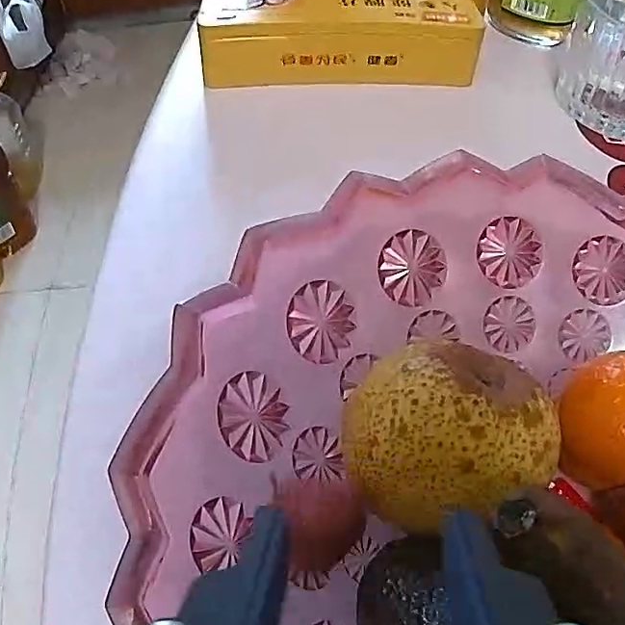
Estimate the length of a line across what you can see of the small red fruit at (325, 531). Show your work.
Actual size ≈ 3.0 cm
Opposite edges: (310, 478), (335, 565)
Apparent size = sqrt((335 - 310)^2 + (565 - 478)^2) = 91 px
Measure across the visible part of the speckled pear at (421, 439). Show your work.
Actual size ≈ 6.8 cm
Opposite edges: (346, 474), (541, 384)
Apparent size = sqrt((541 - 346)^2 + (474 - 384)^2) = 215 px
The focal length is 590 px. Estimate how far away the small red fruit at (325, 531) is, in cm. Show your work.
Depth = focal length * actual size / apparent size = 590 * 3.0 / 91 = 19.5 cm
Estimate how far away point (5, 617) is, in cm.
81.2
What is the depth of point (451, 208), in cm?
22.2
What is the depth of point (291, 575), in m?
0.18
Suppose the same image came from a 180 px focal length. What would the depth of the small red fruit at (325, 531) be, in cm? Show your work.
Depth = focal length * actual size / apparent size = 180 * 3.0 / 91 = 5.9 cm
